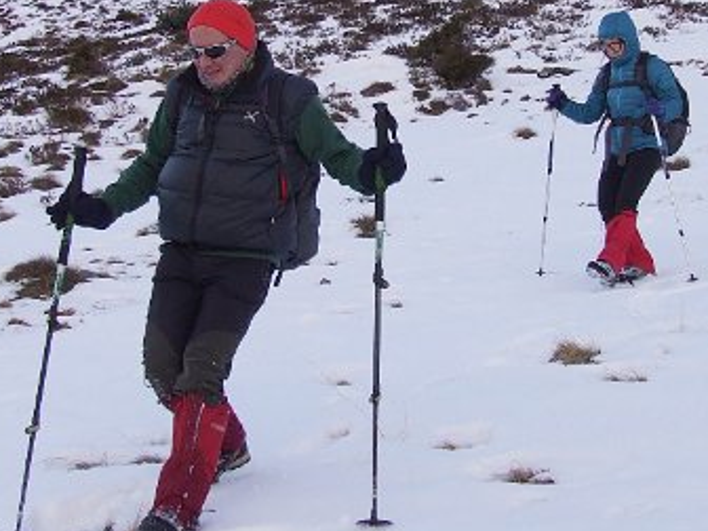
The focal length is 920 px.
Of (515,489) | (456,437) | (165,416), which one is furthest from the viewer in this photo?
(165,416)

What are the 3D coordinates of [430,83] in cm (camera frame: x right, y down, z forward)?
(145, -342, 1714)

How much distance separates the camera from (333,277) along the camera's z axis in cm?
866

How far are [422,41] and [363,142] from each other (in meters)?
5.63

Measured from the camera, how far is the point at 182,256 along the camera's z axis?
409cm

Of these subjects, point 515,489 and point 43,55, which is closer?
point 515,489

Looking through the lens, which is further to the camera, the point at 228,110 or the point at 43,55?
the point at 43,55

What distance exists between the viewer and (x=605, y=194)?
7583mm

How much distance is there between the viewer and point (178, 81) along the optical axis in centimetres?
422

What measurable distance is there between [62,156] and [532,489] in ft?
38.9

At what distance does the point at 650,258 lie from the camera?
24.2 ft

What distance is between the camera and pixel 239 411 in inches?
210

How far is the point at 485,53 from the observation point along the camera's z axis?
59.1 feet

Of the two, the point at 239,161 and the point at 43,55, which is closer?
the point at 239,161

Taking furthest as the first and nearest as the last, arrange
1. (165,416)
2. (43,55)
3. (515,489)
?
(43,55) → (165,416) → (515,489)

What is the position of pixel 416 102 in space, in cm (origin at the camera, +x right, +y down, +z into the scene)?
(113, -294, 1649)

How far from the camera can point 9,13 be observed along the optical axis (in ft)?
81.3

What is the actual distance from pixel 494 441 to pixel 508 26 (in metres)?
17.0

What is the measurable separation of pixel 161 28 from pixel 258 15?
236cm

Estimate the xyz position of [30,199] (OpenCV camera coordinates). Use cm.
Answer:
(-413, -87, 1228)

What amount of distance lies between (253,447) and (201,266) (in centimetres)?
118

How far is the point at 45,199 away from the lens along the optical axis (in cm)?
1218

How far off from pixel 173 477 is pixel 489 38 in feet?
55.2
